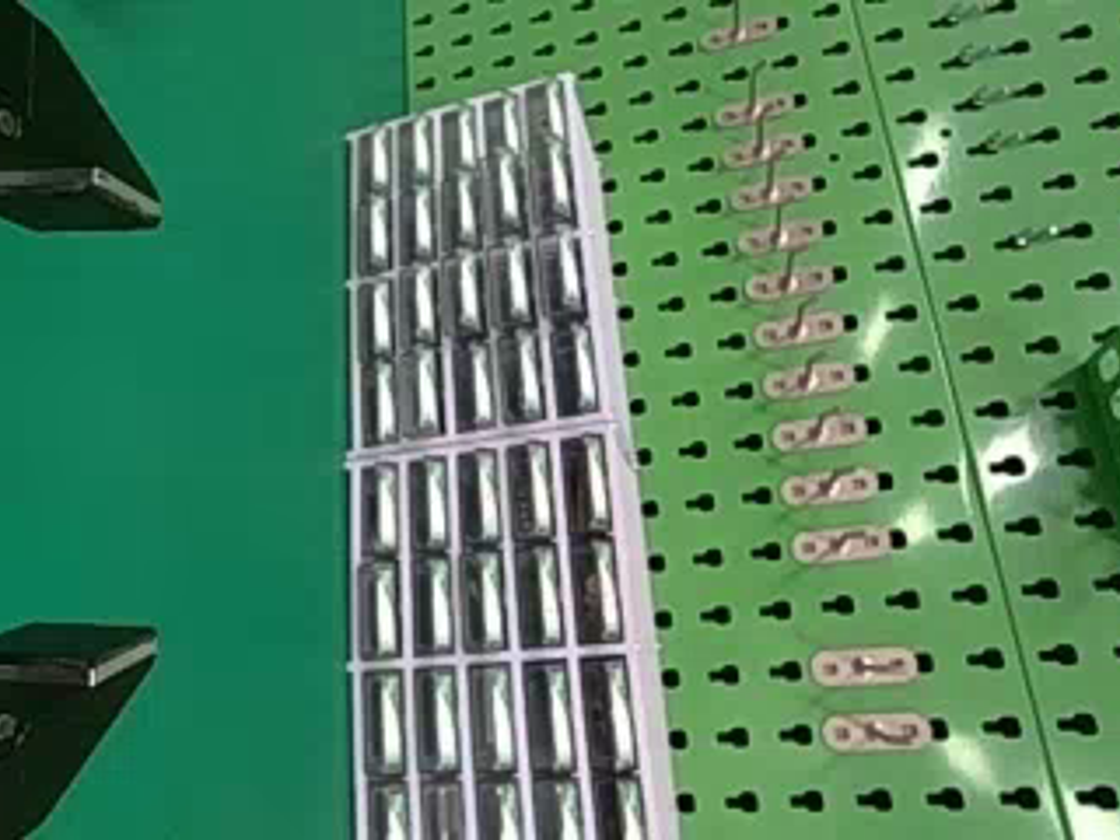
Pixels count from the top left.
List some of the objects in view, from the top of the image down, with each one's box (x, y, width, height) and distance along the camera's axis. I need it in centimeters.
metal pegboard hook: [942, 38, 87, 32]; 72.4 cm
white storage rack: [346, 77, 330, 763]; 54.9 cm
metal pegboard hook: [956, 80, 90, 32]; 70.9 cm
metal pegboard hook: [998, 220, 94, 32]; 66.5 cm
metal pegboard hook: [850, 654, 60, 22]; 61.2 cm
metal pegboard hook: [861, 721, 59, 25]; 59.7 cm

